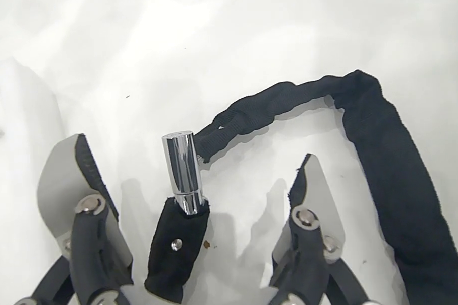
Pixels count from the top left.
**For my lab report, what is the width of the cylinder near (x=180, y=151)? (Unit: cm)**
About 1.7 cm across.

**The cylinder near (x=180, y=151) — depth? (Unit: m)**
It's about 0.137 m away.

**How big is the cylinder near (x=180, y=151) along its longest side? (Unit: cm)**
About 5.0 cm.

